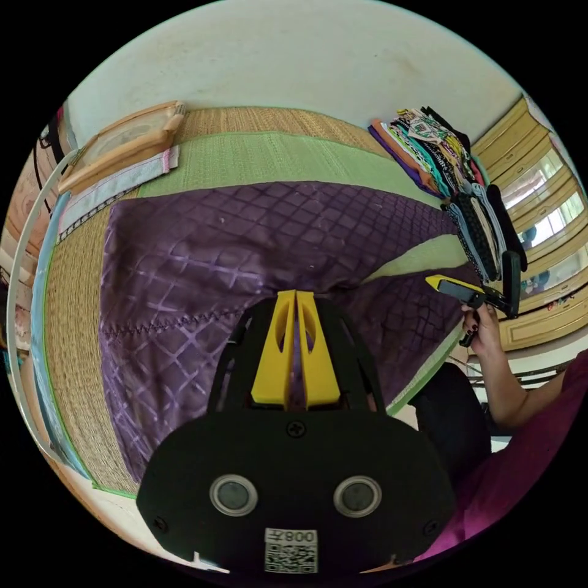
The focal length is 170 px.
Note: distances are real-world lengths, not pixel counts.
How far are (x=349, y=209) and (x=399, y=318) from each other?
24.8cm

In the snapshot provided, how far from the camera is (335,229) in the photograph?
1.006 ft

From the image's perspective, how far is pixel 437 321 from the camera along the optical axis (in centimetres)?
32.0

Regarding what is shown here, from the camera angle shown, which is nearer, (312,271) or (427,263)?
(312,271)

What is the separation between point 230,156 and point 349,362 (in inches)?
17.93

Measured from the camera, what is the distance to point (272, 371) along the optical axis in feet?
0.231

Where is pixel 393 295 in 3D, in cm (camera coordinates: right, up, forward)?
(18.1, 0.6, 29.5)

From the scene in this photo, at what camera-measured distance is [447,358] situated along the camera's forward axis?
322 millimetres

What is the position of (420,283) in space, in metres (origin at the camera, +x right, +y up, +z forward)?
(0.285, 0.036, 0.339)

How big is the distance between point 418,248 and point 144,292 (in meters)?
0.595

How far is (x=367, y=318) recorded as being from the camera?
25.5 centimetres

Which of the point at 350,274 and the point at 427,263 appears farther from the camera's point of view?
the point at 427,263

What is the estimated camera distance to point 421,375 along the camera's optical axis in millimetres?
280

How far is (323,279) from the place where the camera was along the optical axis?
24.5 centimetres

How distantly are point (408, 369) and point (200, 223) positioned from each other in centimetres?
42.7

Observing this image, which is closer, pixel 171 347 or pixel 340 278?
pixel 171 347

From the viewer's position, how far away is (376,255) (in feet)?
1.055

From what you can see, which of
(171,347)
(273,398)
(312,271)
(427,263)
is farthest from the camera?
(427,263)

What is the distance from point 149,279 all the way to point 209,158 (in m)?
0.307

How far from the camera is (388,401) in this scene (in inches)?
8.92

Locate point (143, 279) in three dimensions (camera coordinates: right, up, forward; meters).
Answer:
(-0.210, 0.026, 0.178)

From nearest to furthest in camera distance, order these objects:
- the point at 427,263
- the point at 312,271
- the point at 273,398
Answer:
the point at 273,398, the point at 312,271, the point at 427,263

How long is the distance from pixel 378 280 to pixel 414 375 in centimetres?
20.8
